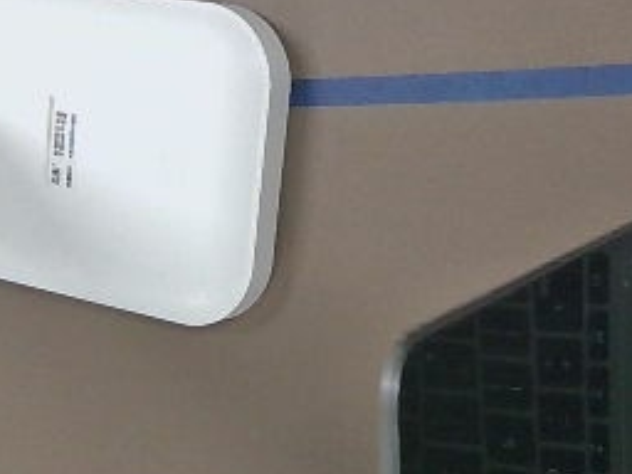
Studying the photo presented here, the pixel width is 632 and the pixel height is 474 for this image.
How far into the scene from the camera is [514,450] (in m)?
0.213

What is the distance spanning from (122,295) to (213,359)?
0.043 metres

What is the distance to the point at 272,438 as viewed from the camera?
45.4 cm

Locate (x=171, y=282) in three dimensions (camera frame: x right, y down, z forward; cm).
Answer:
(-5.4, 1.7, 45.1)

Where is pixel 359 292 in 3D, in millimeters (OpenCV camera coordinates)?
(16, 21, 426)

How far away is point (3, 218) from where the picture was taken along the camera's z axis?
0.486m

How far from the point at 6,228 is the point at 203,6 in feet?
0.421

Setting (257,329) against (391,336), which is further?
(257,329)

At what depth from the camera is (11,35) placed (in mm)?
472

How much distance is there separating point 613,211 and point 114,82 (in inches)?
7.75

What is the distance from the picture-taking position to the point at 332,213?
42.8 cm

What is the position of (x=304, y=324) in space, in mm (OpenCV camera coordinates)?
(-4, 33, 440)

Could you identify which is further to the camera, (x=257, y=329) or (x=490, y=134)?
(x=257, y=329)

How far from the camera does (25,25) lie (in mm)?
469

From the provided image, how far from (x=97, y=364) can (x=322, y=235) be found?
0.402 ft

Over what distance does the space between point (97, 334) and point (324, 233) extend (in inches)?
4.63

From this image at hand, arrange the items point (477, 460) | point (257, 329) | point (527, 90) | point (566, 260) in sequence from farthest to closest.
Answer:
1. point (257, 329)
2. point (527, 90)
3. point (566, 260)
4. point (477, 460)

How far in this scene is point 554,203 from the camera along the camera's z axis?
15.08 inches

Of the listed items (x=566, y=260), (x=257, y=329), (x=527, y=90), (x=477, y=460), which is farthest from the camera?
(x=257, y=329)

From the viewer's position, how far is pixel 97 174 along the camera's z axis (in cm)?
45.9

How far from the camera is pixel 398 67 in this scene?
0.407 m

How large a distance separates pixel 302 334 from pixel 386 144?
81 millimetres

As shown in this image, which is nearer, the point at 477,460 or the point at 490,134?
the point at 477,460
